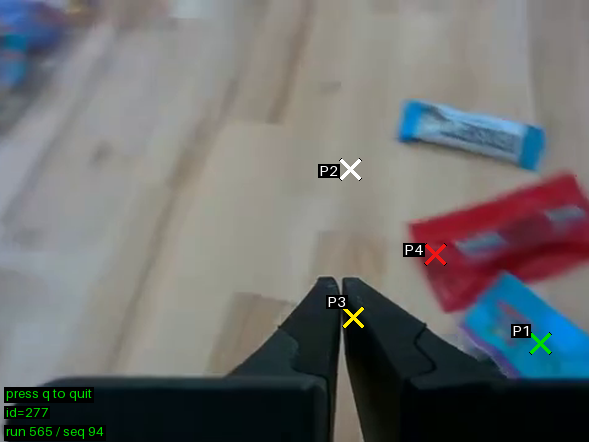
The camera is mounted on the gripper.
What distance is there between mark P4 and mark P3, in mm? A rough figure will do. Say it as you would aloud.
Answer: One hundred fifty-seven millimetres
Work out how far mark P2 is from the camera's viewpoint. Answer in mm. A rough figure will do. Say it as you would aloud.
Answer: Two hundred sixty-eight millimetres
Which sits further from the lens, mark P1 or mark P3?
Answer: Mark P1
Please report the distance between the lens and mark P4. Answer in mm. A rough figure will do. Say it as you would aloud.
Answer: Two hundred twenty-seven millimetres
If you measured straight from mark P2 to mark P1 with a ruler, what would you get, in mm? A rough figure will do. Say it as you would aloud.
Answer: One hundred forty-nine millimetres
